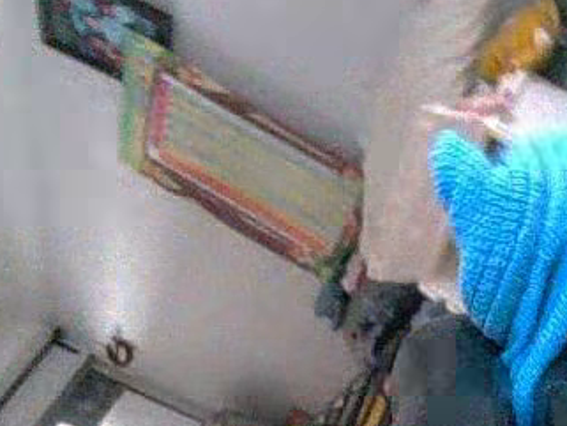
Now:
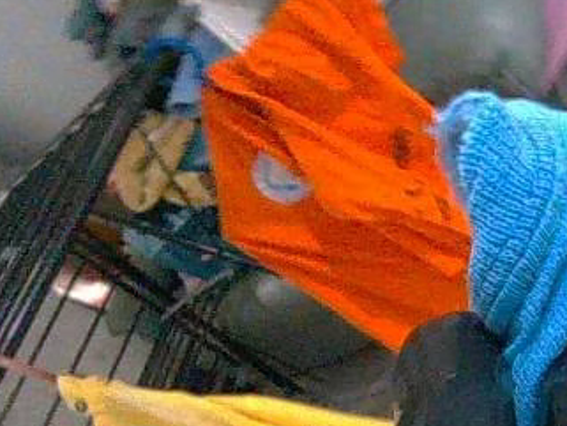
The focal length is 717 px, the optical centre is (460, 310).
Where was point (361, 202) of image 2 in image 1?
out of view
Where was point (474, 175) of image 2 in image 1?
moved
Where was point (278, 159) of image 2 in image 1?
hidden
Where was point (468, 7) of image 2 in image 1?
out of view
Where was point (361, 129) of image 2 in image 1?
out of view
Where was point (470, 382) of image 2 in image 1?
on the gripper
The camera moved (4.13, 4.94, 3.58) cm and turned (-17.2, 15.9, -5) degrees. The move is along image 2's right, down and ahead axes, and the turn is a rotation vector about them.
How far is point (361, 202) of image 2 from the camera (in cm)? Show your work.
Match in image 1: out of view, so can't triangulate
Estimated depth ≈ 85.3 cm
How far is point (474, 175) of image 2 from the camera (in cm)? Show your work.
Match in image 1: it moved, so can't triangulate
Estimated depth ≈ 8.6 cm
